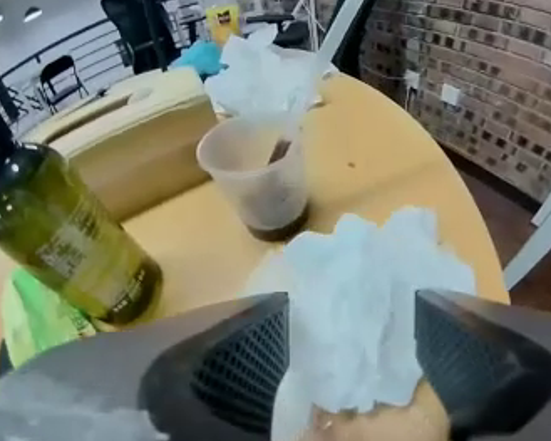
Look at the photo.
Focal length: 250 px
Locate the small cup and estimate the distance from the camera (millimeters). (257, 178), 144 mm
Give a pixel on a round wooden table, and its distance along the optical axis in millimeters. (362, 155), 232 mm
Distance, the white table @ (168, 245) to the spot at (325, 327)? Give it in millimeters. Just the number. Not visible.
Report the depth difference of the spot at (292, 76) with respect to the spot at (374, 207). Give it in millimeters. Just the number. 109
Locate a crumpled white tissue and estimate the distance from the camera (millimeters). (362, 290), 142 mm
